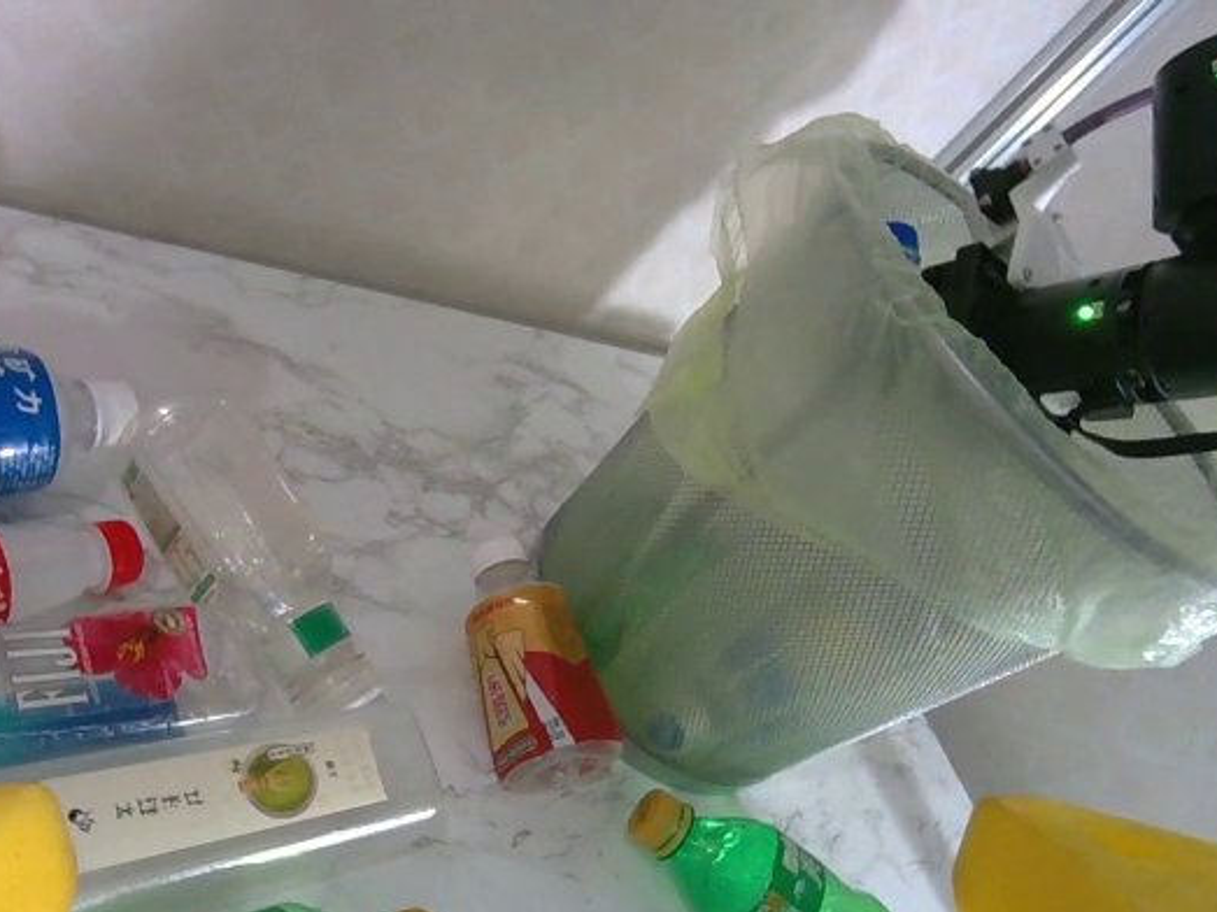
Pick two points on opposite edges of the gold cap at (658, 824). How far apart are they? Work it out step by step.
Real size ≈ 2.9 cm
Opposite edges: (645, 845), (676, 798)
Size in pixels = √((676 - 645)² + (845 - 798)²) = 56 px
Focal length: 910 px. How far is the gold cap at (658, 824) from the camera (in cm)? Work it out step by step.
Depth = focal length · real size / size in pixels = 910 · 2.9 / 56 = 47.1 cm
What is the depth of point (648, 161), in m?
0.657
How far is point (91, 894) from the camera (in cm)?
29.1
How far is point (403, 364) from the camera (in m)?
0.615
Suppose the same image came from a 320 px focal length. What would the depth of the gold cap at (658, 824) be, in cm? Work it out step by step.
Depth = focal length · real size / size in pixels = 320 · 2.9 / 56 = 16.6 cm
